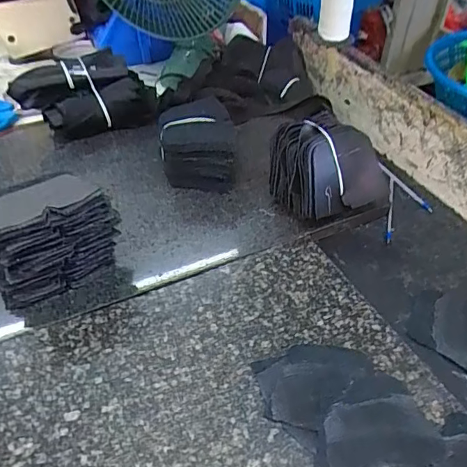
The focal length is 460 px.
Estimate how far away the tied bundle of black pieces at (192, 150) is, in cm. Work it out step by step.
Edge pixels: (206, 97), (206, 191)
True size ≈ 11.2 cm
Size in pixels = 191 - 97 = 94 px
Distance = focal length · true size / size in pixels = 460 · 11.2 / 94 = 54.8 cm
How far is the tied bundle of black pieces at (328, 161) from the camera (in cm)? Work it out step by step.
Edge pixels: (269, 179), (388, 179)
True size ≈ 13.4 cm
Size in pixels = 388 - 269 = 119 px
Distance = focal length · true size / size in pixels = 460 · 13.4 / 119 = 51.8 cm
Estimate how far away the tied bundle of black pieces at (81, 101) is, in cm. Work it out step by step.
Edge pixels: (21, 109), (143, 82)
True size ≈ 16.5 cm
Size in pixels = √((143 - 21)² + (109 - 82)²) = 125 px
Distance = focal length · true size / size in pixels = 460 · 16.5 / 125 = 60.7 cm
